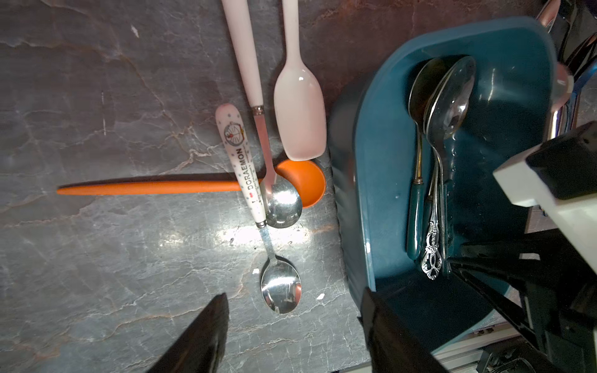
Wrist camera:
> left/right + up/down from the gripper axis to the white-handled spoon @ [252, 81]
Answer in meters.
0.029 meters left / 0.083 meters up
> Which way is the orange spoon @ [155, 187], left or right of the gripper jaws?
Left
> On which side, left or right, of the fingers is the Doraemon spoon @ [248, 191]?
Left
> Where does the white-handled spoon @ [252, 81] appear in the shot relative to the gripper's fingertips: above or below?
Above
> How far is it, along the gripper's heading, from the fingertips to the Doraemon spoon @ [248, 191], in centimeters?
6.8 centimeters
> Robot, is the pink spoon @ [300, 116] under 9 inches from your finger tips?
Yes
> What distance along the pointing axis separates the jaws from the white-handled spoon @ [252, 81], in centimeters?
9.0 centimeters
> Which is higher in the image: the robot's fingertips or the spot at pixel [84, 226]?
The spot at pixel [84, 226]
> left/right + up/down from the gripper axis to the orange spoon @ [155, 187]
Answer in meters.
0.097 meters left / 0.022 meters up
